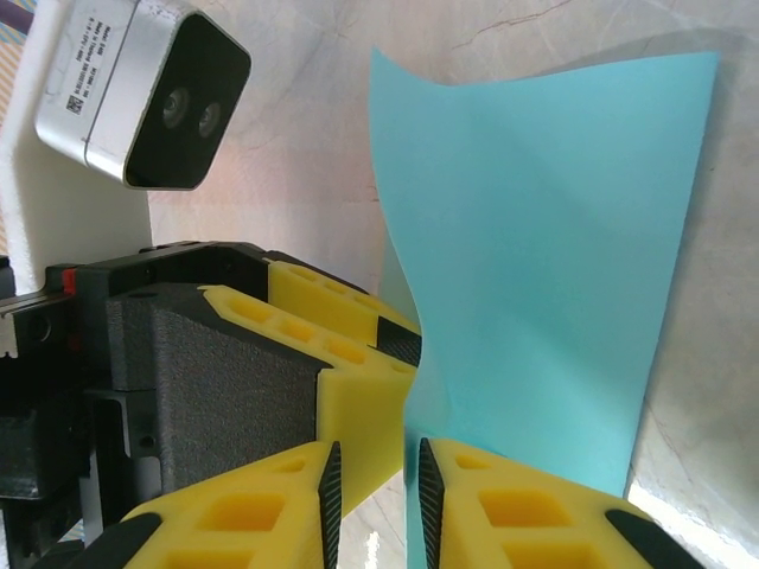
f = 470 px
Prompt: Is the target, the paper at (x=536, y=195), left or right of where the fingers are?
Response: right

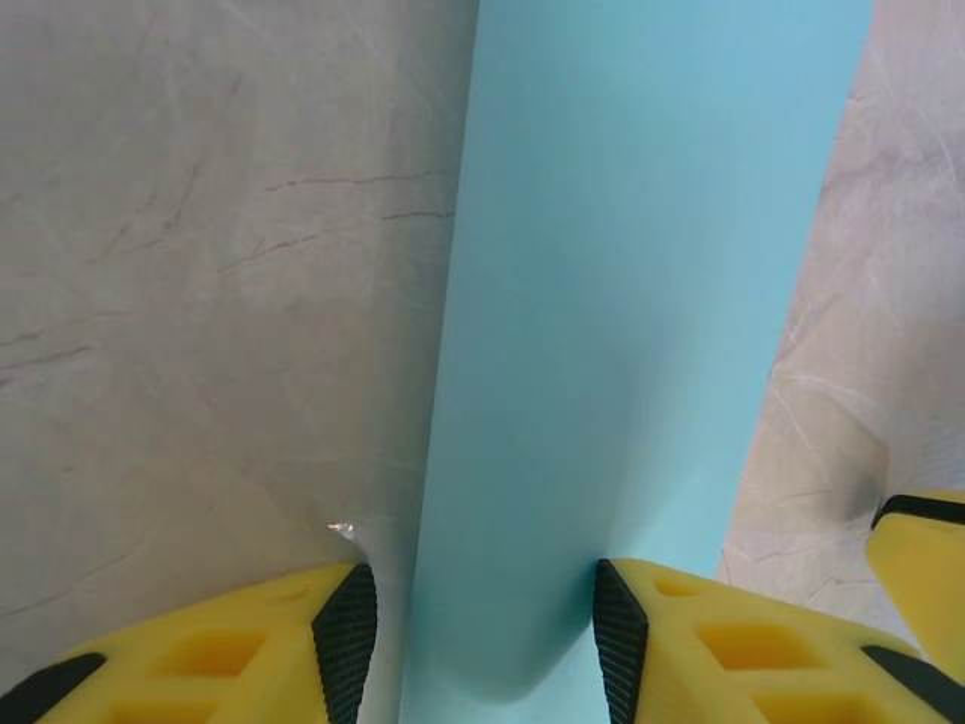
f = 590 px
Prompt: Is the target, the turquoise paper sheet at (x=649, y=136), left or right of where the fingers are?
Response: right

